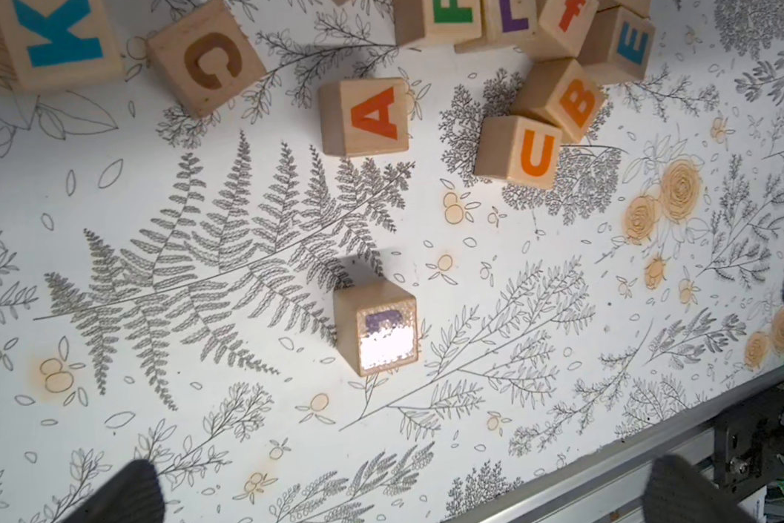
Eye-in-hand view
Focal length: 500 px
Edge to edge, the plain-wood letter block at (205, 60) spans 31 mm.
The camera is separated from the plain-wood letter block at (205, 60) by 175 mm.
